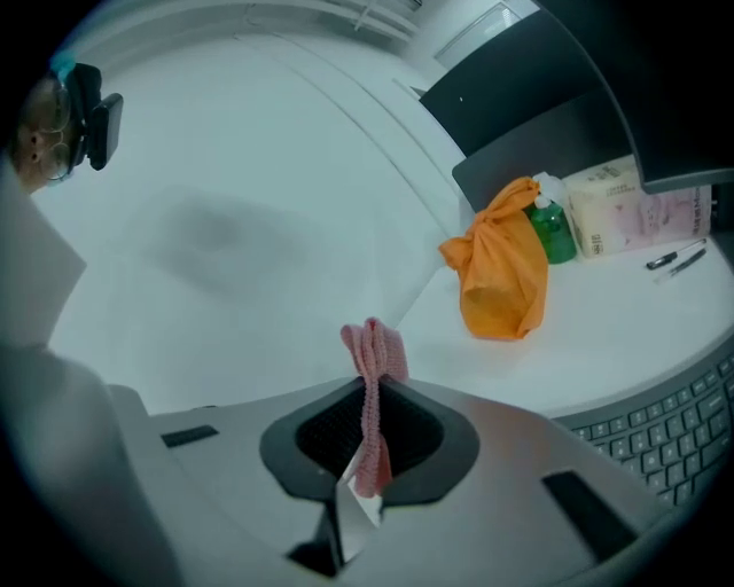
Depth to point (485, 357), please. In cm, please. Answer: Around 23.0 cm.
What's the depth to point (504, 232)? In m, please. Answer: Around 0.231 m.
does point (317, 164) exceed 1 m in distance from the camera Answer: No.
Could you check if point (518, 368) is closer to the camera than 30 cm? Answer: Yes.
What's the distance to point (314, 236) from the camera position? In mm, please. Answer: Around 433 mm.
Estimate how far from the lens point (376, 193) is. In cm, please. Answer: Around 55.0 cm.
